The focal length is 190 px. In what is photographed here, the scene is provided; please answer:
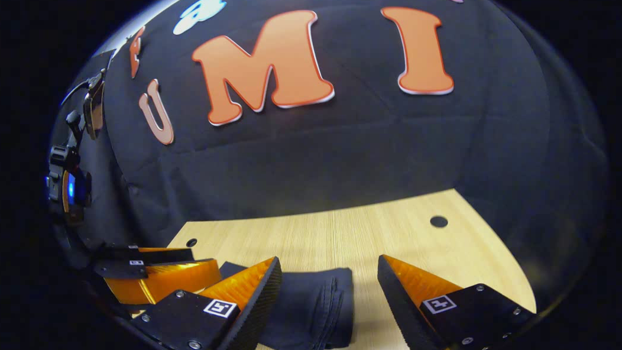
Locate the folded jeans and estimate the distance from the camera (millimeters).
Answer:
[314,312], 267 millimeters

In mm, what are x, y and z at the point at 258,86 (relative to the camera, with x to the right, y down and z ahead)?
(-131, -244, 402)

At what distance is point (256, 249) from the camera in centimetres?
51.9

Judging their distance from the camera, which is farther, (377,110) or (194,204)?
(194,204)

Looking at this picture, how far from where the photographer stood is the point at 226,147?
1.701ft

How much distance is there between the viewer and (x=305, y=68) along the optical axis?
0.37 metres

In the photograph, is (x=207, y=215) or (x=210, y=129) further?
(x=207, y=215)

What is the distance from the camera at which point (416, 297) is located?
7.0 cm

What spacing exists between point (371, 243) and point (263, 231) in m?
0.35

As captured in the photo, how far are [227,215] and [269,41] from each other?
69.4cm

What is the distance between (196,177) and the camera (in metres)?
0.61

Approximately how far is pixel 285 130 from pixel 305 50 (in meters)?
0.23

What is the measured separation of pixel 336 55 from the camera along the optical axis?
347mm

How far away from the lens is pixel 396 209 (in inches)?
21.33

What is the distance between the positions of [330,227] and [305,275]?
0.665ft

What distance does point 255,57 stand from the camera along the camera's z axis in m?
0.36

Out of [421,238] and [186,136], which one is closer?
[421,238]

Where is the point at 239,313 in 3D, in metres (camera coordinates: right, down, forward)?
(-0.038, 0.078, 0.066)
